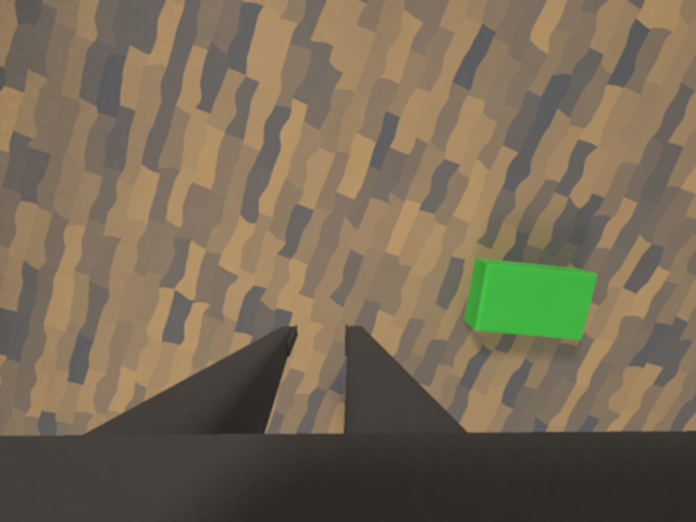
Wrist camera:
Could you estimate how far the block at 529,299 is from the camera?
=> 149 millimetres
How far off is the spot at pixel 24,401 from whoever took this picture?
=> 172 millimetres
Would you say the spot at pixel 509,270 lies more than 83 millimetres from where the camera is?
=> Yes
What's the straight distance from the spot at pixel 660,196 over to the block at 529,299?
=> 85 millimetres
At what distance from the camera does the spot at pixel 348,127 appear?
=> 150 millimetres
What distance separates the spot at pixel 47,312 from the camera?
=> 164 millimetres
